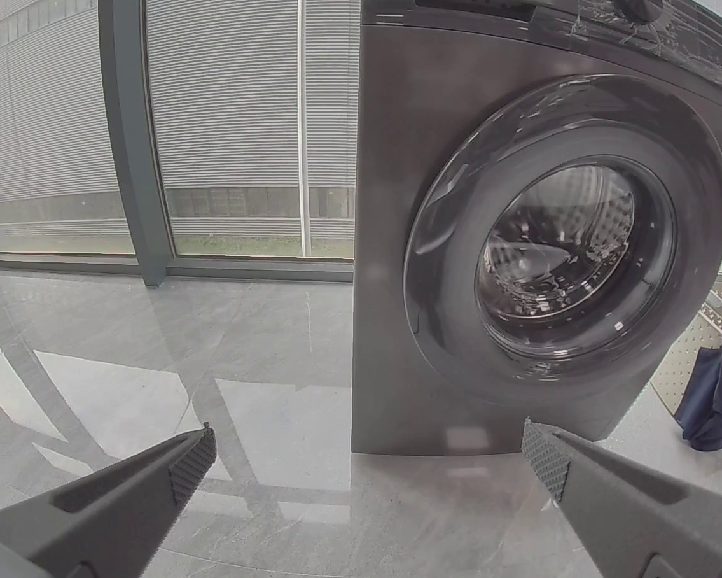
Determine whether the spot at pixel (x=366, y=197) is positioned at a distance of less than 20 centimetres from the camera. no
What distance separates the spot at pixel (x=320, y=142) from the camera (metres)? It's about 1.016 metres away.
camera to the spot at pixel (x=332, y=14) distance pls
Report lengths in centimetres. Somewhere near 79.4 centimetres.
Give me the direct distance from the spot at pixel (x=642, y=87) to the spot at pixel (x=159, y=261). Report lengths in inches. Approximately 56.1 inches.
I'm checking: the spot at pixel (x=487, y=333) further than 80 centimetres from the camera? no
